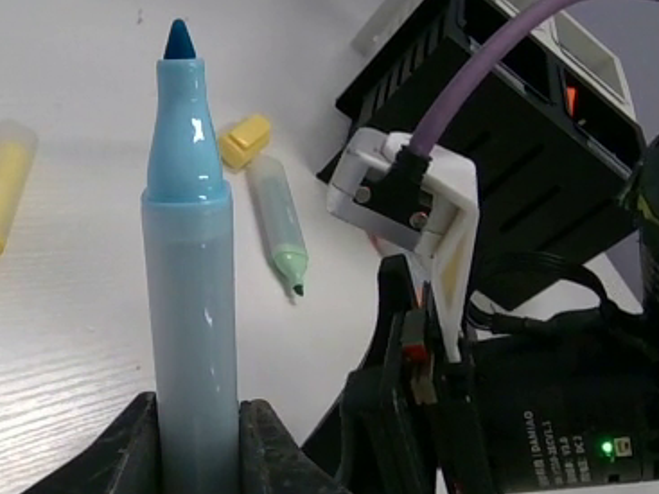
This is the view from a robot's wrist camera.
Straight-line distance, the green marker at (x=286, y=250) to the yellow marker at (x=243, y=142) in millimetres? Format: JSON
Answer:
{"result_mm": 79}
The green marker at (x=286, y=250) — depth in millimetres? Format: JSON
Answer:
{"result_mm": 412}
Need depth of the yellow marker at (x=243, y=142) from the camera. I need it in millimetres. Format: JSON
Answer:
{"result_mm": 437}
